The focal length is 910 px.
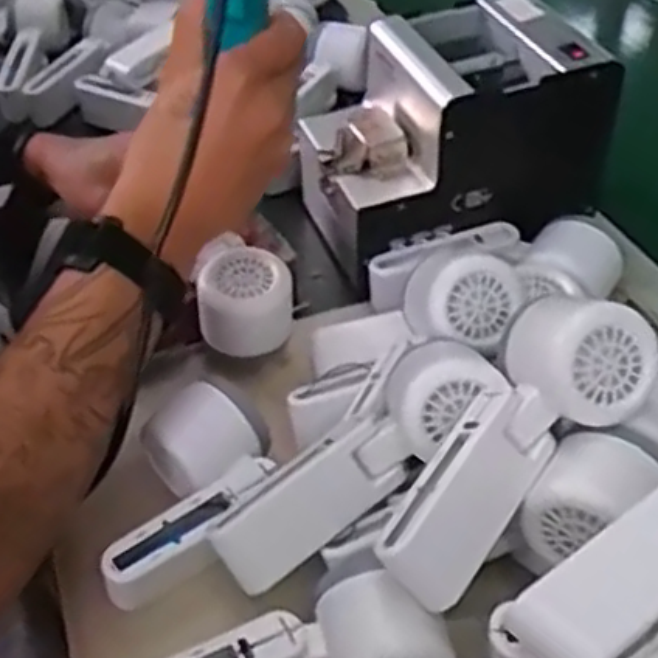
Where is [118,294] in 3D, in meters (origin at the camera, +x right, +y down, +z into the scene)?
(-0.102, -0.017, 0.432)

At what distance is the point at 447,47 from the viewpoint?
641 millimetres

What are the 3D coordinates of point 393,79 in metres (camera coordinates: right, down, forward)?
(0.043, -0.167, 0.613)

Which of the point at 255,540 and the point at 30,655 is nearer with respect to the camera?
the point at 255,540

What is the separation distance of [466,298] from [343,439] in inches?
4.15

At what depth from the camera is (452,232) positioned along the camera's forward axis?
24.17 inches

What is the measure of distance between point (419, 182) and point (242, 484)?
23.9 cm

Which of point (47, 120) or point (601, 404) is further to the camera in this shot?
point (47, 120)

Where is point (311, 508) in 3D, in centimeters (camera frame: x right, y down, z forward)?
(-0.9, 8.8, 45.4)

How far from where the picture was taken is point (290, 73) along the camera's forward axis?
0.472 metres

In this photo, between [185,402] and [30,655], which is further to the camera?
[30,655]

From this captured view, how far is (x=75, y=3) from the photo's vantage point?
82.9 centimetres

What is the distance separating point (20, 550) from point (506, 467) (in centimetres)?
21.8

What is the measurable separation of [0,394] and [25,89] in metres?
0.440

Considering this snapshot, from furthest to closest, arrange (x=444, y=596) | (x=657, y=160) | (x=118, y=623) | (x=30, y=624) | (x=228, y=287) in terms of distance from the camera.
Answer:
(x=657, y=160) → (x=30, y=624) → (x=228, y=287) → (x=118, y=623) → (x=444, y=596)

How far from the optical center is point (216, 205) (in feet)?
1.515

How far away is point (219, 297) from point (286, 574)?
17.1cm

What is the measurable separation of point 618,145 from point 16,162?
3.911 feet

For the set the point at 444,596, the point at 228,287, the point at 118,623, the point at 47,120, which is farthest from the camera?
the point at 47,120

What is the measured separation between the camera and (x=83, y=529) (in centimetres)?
47.2

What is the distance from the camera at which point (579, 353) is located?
42.3 centimetres

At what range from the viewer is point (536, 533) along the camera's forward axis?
0.432 metres

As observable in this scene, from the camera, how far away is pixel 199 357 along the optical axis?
58.5cm
